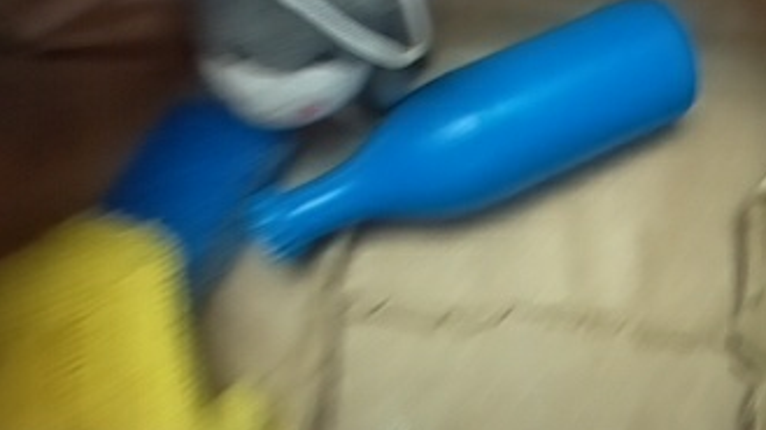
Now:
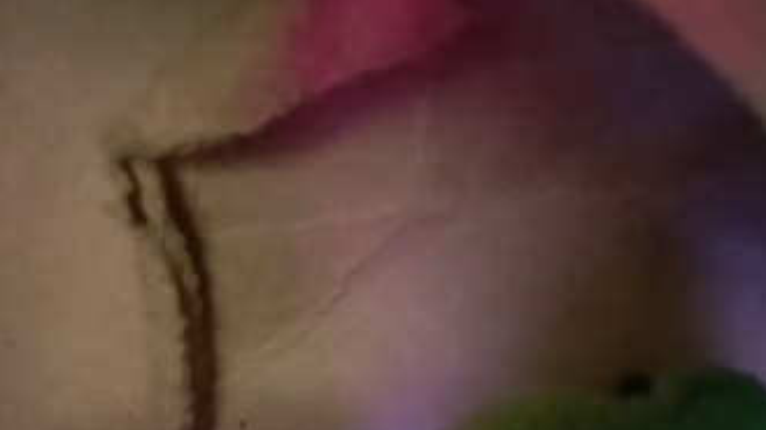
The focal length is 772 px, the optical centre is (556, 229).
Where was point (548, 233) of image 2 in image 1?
out of view
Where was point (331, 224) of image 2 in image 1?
out of view
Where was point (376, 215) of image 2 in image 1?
out of view
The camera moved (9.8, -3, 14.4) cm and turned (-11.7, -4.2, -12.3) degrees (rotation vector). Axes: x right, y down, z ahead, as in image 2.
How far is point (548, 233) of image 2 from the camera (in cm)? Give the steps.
Match in image 1: out of view, so can't triangulate
Depth by eye ≈ 6.4 cm
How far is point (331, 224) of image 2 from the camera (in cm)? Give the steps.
Match in image 1: out of view, so can't triangulate
Depth by eye ≈ 6.3 cm
